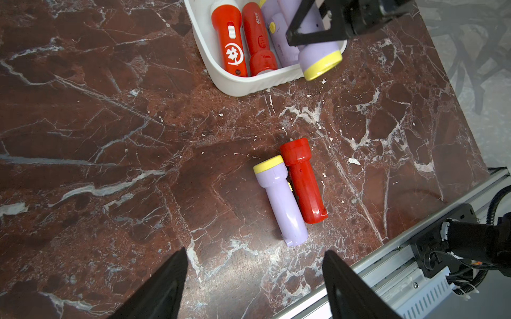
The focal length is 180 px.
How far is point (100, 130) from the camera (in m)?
0.235
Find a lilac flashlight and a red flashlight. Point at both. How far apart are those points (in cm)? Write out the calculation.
Lilac flashlight: pixel (270, 171), depth: about 24.6 cm
Red flashlight: pixel (295, 151), depth: about 26.7 cm
Difference across the image: about 4.7 cm
Depth difference = 26.7 - 24.6 = 2.1 cm
Straight-line distance = sqrt(difference across the image^2 + depth difference^2) = sqrt(4.7^2 + 2.1^2) = 5.1 cm
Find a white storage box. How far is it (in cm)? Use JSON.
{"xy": [235, 85], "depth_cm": 24.7}
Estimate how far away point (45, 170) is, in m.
0.212
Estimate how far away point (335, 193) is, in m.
0.317
